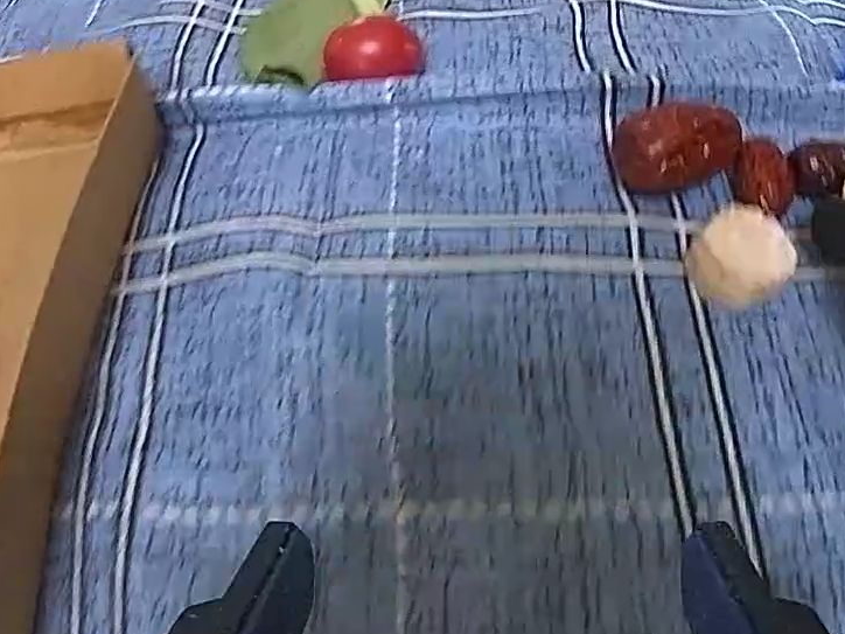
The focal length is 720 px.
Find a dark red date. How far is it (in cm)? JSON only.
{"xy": [674, 146], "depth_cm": 19.7}
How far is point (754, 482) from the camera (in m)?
0.169
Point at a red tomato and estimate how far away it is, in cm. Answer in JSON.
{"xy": [369, 46], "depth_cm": 21.7}
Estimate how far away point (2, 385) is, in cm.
17.5
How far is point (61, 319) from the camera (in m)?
0.161
